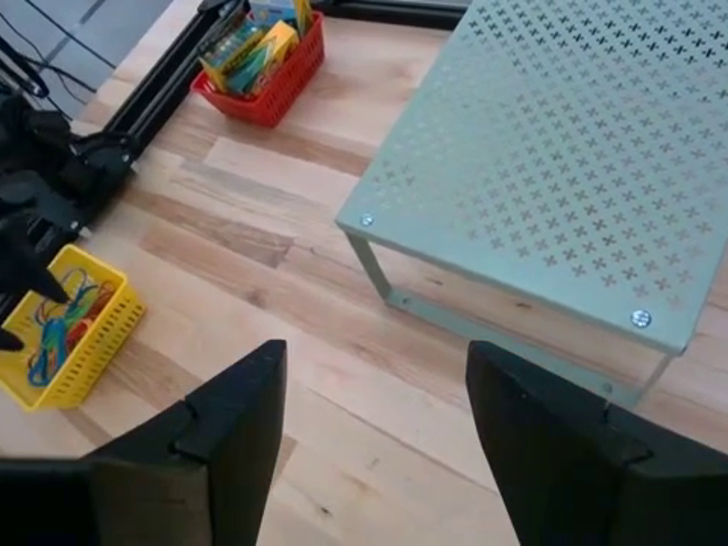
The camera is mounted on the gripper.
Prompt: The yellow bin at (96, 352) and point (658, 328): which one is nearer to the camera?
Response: Point (658, 328).

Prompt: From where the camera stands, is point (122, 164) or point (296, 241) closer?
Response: Point (296, 241).

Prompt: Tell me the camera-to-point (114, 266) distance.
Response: About 56.7 cm.

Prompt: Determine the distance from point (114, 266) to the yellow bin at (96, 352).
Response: About 12.9 cm.

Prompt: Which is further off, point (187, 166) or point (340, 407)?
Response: Point (187, 166).

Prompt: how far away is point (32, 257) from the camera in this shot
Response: About 39.1 cm.

